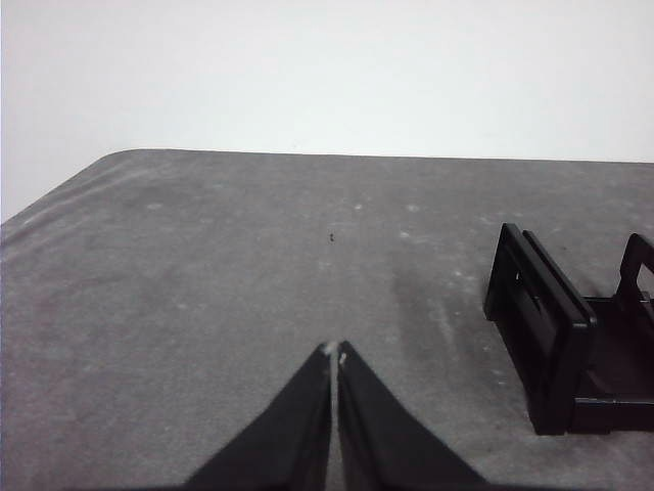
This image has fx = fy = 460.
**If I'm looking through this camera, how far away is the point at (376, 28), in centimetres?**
64.7

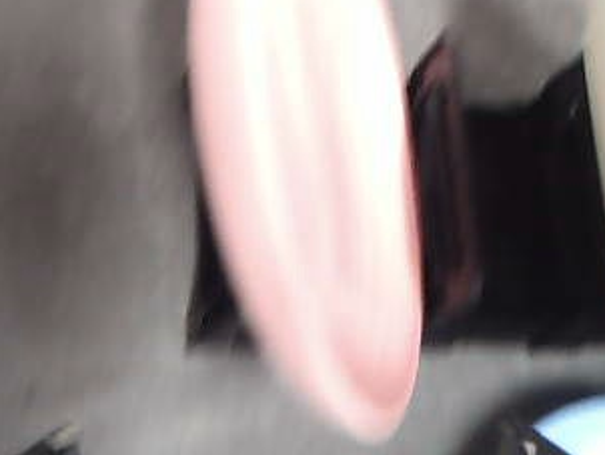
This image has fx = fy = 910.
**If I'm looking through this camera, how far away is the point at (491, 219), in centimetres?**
41.1

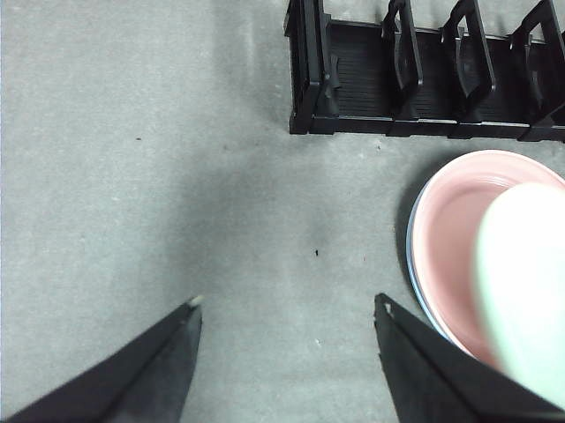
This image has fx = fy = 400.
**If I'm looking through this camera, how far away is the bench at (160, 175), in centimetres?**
33.7

